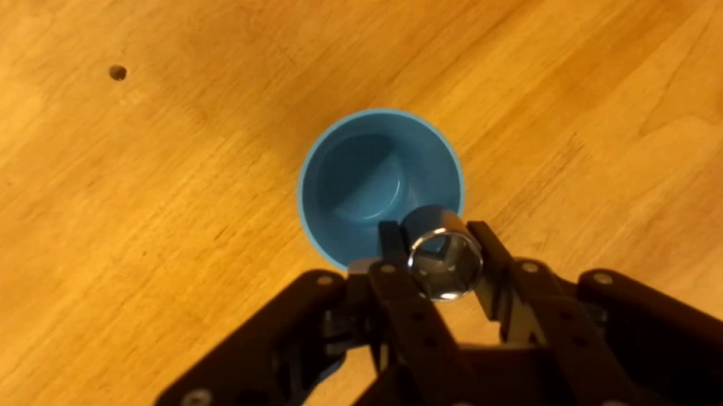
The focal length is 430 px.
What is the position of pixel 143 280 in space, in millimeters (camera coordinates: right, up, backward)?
(-137, -49, -269)

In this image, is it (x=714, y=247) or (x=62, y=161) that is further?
(x=714, y=247)

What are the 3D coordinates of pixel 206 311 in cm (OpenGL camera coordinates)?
(-10.0, -7.0, -27.6)

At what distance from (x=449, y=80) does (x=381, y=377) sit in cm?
22.3

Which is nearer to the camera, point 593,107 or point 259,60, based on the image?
point 259,60

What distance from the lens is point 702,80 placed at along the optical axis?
0.952 feet

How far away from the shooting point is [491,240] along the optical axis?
0.15 metres

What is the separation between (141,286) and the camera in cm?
26.9

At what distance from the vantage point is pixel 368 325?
12.0cm

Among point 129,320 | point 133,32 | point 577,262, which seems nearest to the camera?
point 133,32

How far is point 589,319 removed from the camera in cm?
9.6

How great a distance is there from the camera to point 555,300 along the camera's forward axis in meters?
0.10

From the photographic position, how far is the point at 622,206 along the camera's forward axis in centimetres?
29.6

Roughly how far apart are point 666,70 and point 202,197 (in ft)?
1.03

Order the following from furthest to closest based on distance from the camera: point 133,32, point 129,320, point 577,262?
point 577,262, point 129,320, point 133,32

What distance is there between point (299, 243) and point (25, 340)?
0.18m

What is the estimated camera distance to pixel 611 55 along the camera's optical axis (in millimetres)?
282

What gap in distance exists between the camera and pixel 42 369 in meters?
0.27

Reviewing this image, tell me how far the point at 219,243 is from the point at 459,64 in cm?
19.0

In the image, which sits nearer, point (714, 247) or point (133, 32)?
point (133, 32)

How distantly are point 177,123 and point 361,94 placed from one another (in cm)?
11.4

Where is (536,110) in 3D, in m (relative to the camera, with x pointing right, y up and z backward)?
(0.115, 0.061, -0.282)

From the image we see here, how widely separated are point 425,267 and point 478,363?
0.220ft
